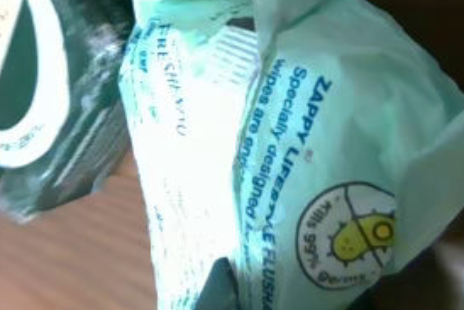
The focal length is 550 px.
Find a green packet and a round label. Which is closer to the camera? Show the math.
Green packet: at (19, 16), depth ≈ 10.8 cm
Round label: at (346, 236), depth ≈ 6.7 cm
Depths: 6.7 < 10.8
Closer: round label
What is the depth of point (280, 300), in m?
0.07
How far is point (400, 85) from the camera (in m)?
0.07
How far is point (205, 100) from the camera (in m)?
0.08
